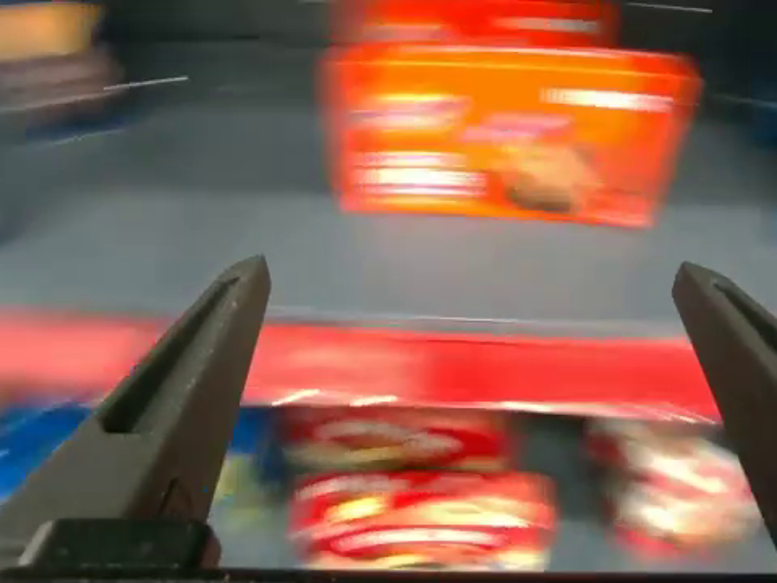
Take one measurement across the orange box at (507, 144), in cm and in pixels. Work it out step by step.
Physical size ≈ 10.7 cm
Endpoints: (504, 215), (513, 49)
Size in pixels = √((513 − 504)² + (215 − 49)²) = 166 px
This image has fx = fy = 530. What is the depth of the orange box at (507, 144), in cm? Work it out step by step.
Distance = focal length × physical size / size in pixels = 530 × 10.7 / 166 = 34.2 cm
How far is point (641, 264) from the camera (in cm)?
32.4
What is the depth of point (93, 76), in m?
0.443
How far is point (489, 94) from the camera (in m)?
0.342
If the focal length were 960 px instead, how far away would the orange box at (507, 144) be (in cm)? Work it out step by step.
Distance = focal length × physical size / size in pixels = 960 × 10.7 / 166 = 61.9 cm
